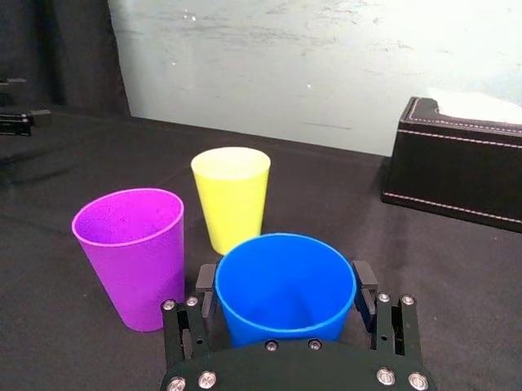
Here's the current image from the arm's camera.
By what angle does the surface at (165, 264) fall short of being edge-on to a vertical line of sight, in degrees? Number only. 7
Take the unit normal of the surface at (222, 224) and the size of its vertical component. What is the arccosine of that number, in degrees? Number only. 81
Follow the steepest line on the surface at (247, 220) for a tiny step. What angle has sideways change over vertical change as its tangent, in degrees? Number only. 8
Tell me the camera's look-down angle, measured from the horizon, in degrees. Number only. 29
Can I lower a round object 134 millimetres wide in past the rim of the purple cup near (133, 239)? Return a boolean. false
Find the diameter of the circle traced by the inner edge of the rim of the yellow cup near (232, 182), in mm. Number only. 60
